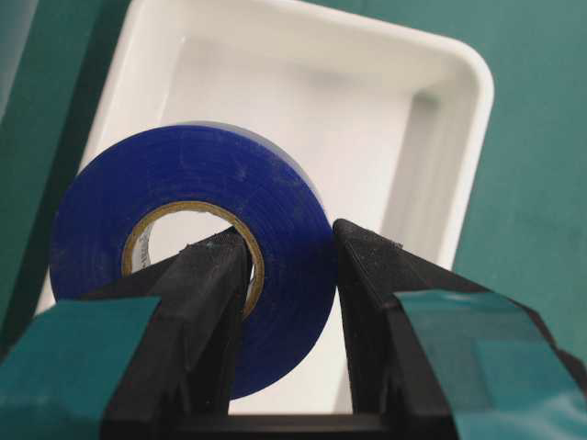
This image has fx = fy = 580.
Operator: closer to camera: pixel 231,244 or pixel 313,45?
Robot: pixel 231,244
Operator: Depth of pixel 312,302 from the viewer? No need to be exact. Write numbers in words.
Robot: fifteen centimetres
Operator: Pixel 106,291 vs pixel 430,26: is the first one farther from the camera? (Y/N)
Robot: N
